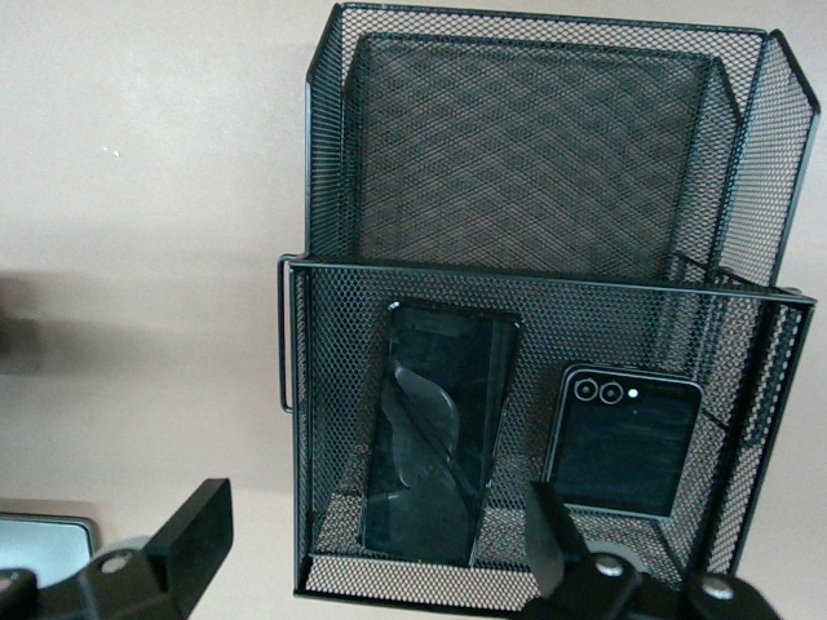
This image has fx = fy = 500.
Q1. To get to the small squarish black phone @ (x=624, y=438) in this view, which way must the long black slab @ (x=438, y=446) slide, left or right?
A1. right

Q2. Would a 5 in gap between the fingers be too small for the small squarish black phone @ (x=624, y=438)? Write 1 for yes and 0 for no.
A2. 0

